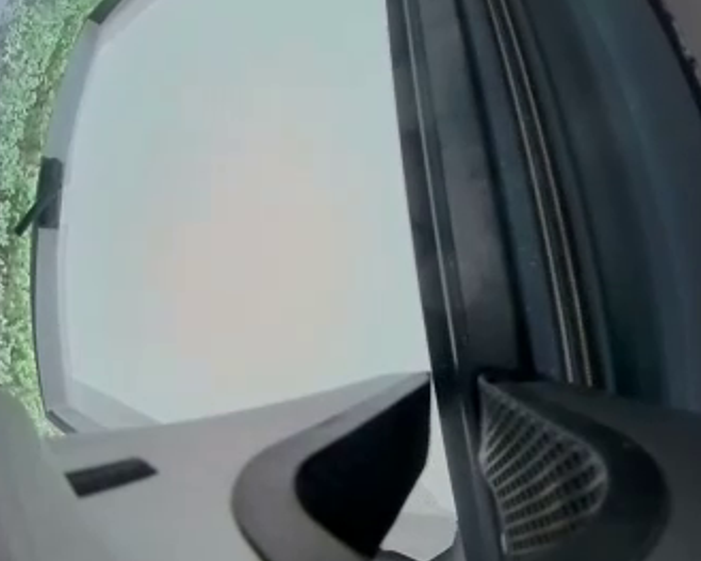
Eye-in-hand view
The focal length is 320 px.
Input: How far does the spot at column 356, row 295 sit from the spot at column 337, row 154? Give it in cm.
Output: 11.2
Input: Camera distance of the spot at column 365, row 216? Give it in cm.
Output: 24.0
Input: Which would the camera see as farther away: the spot at column 378, row 325 or the spot at column 167, row 261?
Output: spot at column 167, row 261
